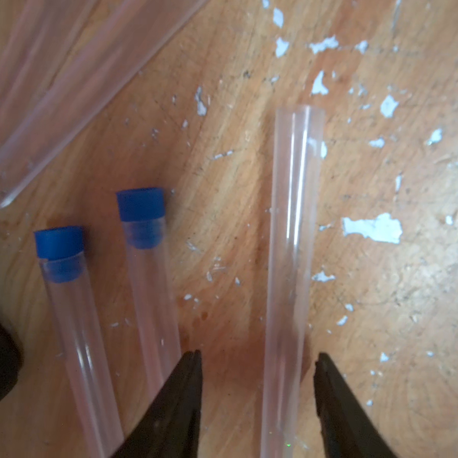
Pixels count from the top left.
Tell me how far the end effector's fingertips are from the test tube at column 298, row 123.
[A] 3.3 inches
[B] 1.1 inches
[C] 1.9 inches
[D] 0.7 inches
[A]

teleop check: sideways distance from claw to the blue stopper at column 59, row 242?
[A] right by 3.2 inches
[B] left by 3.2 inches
[B]

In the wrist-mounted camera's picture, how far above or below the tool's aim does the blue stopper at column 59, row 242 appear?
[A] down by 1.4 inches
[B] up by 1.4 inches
[B]

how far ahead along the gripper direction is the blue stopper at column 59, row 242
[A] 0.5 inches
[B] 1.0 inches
[B]

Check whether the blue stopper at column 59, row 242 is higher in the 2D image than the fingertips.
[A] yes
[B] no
[A]

